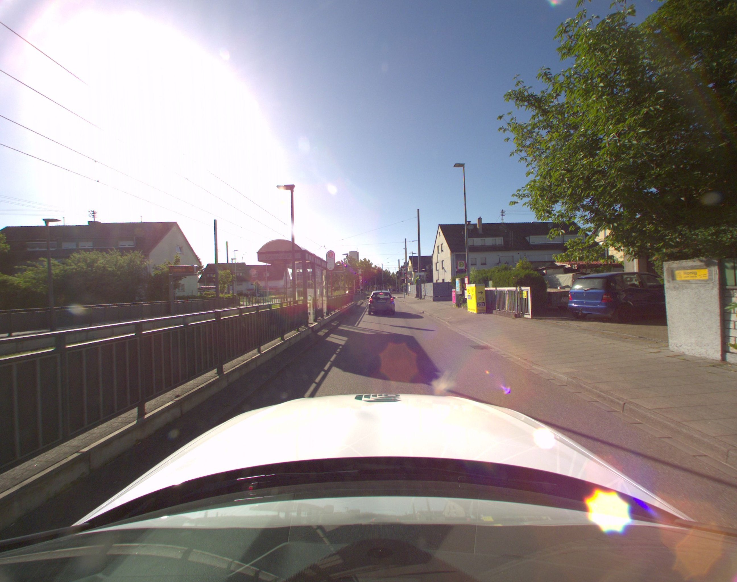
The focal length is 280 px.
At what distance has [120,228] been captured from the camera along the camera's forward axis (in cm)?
3752

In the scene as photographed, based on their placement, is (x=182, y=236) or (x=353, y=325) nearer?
(x=353, y=325)

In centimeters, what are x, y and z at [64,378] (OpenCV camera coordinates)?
(-246, 70, 219)

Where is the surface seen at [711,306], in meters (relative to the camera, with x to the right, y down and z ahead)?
(5.60, 0.28, 4.57)

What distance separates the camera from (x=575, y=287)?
9732 millimetres

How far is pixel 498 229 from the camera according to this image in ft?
145

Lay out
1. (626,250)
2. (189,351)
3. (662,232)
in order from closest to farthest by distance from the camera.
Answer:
(189,351) < (662,232) < (626,250)

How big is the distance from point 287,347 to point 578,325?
28.1 feet

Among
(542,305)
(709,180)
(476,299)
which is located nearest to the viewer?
(709,180)

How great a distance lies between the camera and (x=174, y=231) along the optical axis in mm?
39215

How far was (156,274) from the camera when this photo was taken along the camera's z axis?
28715 millimetres

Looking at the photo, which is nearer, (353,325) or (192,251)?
(353,325)

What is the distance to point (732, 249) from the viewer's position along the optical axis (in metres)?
4.26

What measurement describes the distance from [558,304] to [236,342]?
1276cm

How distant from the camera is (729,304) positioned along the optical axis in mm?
4287

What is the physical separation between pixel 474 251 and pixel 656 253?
36.4 m

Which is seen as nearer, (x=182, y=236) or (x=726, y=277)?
(x=726, y=277)

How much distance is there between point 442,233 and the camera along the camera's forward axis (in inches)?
1745

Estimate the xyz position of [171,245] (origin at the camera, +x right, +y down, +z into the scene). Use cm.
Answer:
(-2824, -598, 3844)

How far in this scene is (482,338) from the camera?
8.36 meters

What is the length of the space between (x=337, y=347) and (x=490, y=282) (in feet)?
34.4

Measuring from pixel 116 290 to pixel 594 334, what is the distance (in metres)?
33.5

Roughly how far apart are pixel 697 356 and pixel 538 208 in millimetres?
4046
